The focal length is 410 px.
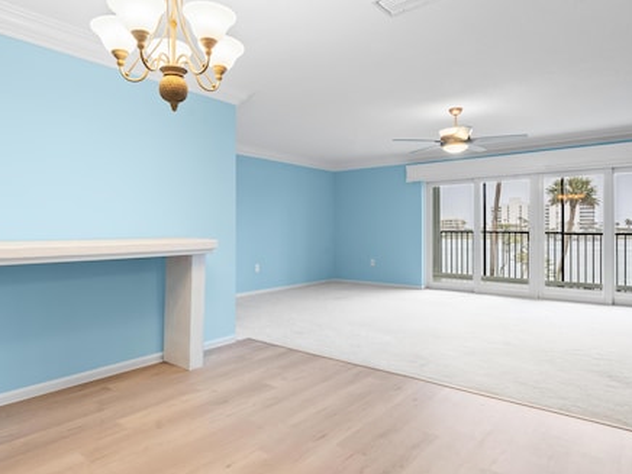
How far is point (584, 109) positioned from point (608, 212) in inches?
80.0

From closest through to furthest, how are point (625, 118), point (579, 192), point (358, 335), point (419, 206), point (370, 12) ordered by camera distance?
1. point (370, 12)
2. point (358, 335)
3. point (625, 118)
4. point (579, 192)
5. point (419, 206)

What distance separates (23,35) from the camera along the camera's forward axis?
7.90 ft

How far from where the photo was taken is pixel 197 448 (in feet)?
6.43

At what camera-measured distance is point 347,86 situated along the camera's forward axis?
3.73m

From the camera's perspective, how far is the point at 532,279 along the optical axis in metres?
6.31

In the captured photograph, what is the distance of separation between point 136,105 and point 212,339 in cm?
200

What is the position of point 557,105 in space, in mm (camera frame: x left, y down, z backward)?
(-2479, -1365, -4339)

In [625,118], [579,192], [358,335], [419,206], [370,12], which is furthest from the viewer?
[419,206]

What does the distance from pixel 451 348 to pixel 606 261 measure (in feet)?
11.8

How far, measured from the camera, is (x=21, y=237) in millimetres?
2436

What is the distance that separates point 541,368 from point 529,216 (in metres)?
3.80

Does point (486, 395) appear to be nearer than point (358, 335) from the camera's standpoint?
Yes

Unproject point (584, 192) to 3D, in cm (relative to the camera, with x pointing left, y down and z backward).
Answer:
(-383, -65, -605)

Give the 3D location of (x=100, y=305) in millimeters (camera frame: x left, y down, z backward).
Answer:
(1501, 471, -2836)

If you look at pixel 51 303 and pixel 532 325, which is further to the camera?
pixel 532 325

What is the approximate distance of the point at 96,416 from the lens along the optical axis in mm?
2262

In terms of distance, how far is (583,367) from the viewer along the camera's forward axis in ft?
10.4

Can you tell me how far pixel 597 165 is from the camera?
5.67 m

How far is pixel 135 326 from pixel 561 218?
5.97m

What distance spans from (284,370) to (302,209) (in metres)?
4.62

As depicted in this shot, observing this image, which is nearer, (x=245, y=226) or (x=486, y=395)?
(x=486, y=395)

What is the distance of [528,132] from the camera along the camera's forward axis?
5539mm
